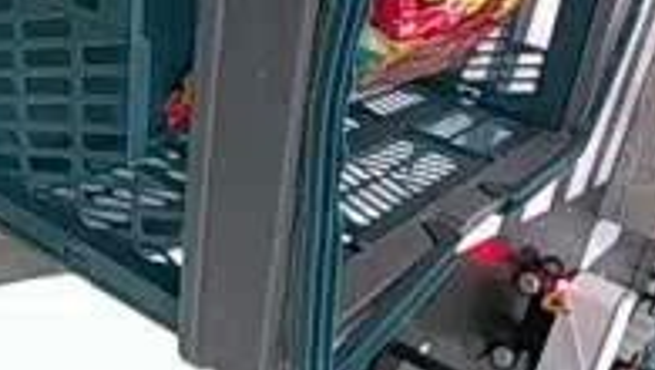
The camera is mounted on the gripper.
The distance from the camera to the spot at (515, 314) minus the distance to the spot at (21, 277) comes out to 463 cm.
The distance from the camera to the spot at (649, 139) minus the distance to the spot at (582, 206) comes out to 95 cm.
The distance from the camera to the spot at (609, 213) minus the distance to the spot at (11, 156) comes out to 607 cm.
